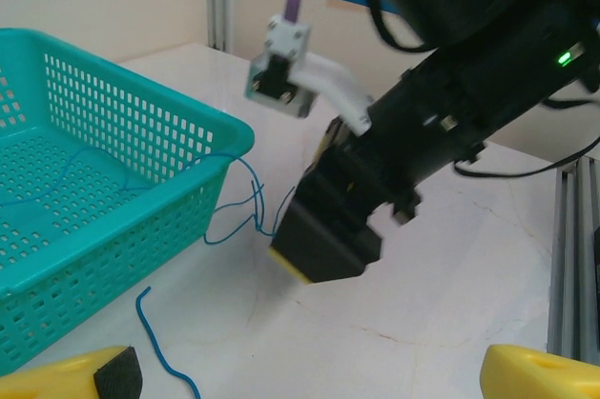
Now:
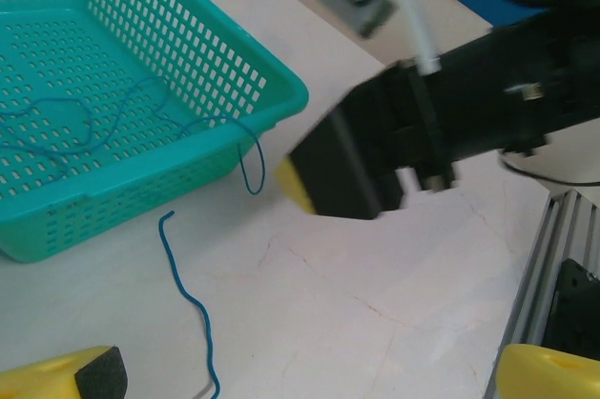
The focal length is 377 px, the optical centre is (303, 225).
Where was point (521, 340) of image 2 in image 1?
[572, 330]
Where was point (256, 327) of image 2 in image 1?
[254, 389]
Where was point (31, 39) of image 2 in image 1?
[1, 162]
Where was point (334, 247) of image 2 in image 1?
hidden
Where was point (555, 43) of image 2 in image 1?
moved
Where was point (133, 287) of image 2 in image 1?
hidden
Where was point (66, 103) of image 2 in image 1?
[35, 210]
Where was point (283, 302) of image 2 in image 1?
[282, 353]
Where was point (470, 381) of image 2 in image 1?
hidden
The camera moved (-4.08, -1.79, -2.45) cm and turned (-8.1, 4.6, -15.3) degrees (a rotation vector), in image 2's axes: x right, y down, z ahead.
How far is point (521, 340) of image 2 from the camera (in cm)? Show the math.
In image 1: (572, 330)
Lens distortion: small
Corrected for the turn = (572, 330) rotated by (8.1, -4.6, 15.3) degrees = (493, 328)
Shift in x = 493 − 521 = -28 px
Pixels from centre = 493 − 303 = 190 px
Depth = (focal length × move right − pixels from centre × move ahead) ÷ shift = (377 × (-4.08) − 190 × (-2.45)) ÷ (-28) = (-1538.16 − (-465.5)) ÷ (-28) = -1072.66 ÷ (-28) = 38.3 cm
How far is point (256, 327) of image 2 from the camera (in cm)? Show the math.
In image 1: (254, 389)
Lens distortion: small
Corrected for the turn = (254, 389) rotated by (8.1, -4.6, 15.3) degrees = (192, 310)
Shift in x = 192 − 256 = -64 px
Pixels from centre = 192 − 303 = -111 px
Depth = (focal length × move right − pixels from centre × move ahead) ÷ shift = (377 × (-4.08) − (-111) × (-2.45)) ÷ (-64) = (-1538.16 − 271.95) ÷ (-64) = -1810.11 ÷ (-64) = 28.3 cm
